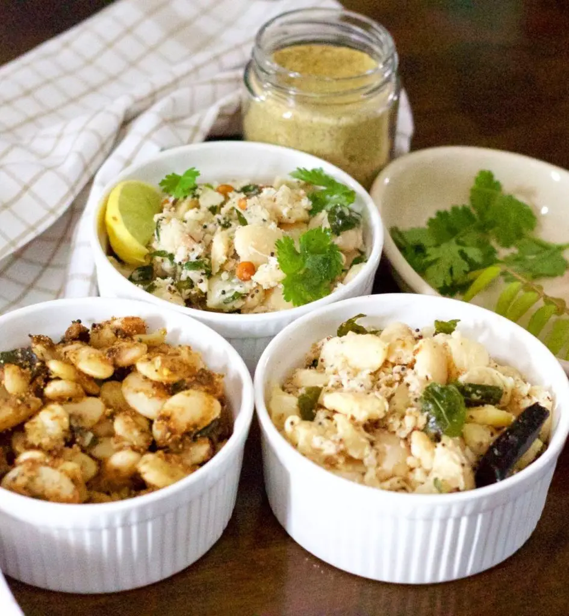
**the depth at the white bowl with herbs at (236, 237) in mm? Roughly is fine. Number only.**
424

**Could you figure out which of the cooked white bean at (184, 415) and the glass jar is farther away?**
glass jar

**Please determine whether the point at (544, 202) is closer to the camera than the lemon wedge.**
Nope

